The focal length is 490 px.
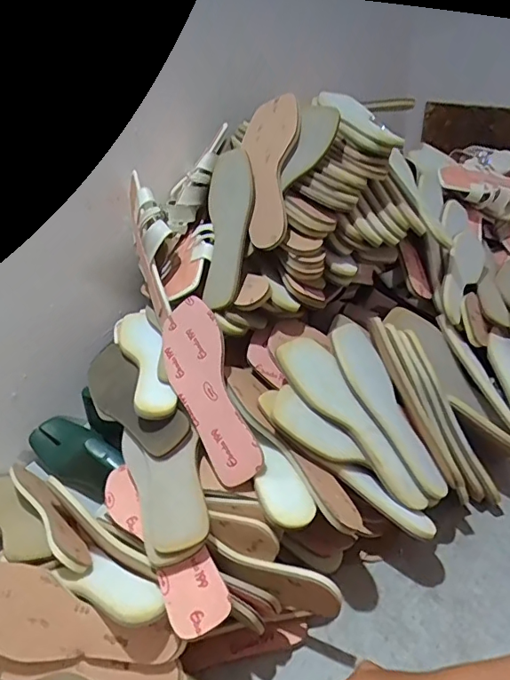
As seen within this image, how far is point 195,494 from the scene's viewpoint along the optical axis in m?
0.512

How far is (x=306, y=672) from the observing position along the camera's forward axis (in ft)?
1.673

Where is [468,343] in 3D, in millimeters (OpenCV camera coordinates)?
(312, 6, 720)

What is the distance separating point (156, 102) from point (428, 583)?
708 millimetres

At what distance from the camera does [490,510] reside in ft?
2.057

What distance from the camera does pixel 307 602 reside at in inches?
19.36

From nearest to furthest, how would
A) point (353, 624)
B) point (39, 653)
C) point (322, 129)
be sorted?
point (39, 653) → point (353, 624) → point (322, 129)

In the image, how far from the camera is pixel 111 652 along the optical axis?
0.484m

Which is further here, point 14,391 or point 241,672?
point 14,391

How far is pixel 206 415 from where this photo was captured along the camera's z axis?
565 mm

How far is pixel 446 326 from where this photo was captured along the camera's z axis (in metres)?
0.707

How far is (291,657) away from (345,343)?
35.8cm

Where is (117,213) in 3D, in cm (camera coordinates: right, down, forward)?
(-20.2, -18.7, 72.8)

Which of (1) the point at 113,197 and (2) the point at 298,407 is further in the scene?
(1) the point at 113,197

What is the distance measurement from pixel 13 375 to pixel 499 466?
0.680 meters

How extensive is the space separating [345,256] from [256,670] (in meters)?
0.509

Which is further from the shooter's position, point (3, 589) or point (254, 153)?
point (254, 153)

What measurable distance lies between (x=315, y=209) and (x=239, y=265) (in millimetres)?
123

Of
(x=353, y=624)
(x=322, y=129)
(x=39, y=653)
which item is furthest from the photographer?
(x=322, y=129)

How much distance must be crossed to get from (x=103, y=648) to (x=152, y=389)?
0.884 ft

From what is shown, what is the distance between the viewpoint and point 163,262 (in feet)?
2.275

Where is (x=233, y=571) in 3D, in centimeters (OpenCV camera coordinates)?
(-2.2, 23.8, 50.8)

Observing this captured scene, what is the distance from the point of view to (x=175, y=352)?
607 millimetres
